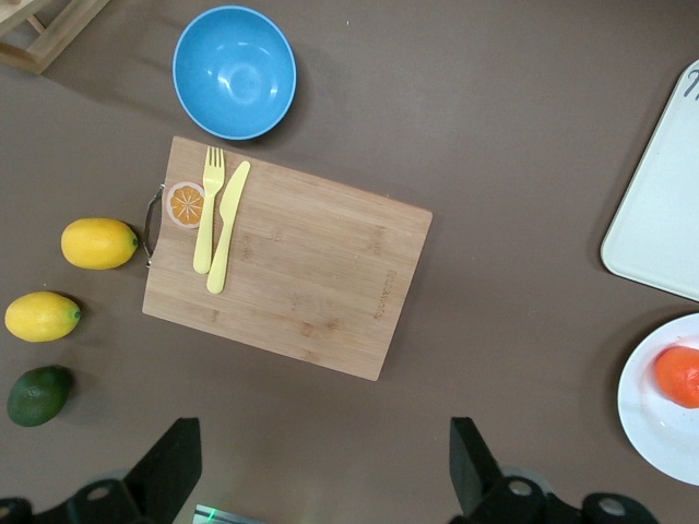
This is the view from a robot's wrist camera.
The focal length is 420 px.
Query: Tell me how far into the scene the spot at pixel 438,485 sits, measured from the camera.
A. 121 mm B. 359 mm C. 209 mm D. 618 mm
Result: D
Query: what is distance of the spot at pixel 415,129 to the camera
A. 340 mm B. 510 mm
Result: B
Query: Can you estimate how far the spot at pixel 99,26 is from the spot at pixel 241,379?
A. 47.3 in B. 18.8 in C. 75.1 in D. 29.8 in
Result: B
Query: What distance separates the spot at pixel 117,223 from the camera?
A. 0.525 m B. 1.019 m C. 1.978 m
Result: A
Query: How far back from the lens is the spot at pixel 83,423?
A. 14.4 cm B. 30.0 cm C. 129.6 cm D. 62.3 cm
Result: D
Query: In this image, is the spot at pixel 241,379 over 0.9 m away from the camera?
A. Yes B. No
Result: B
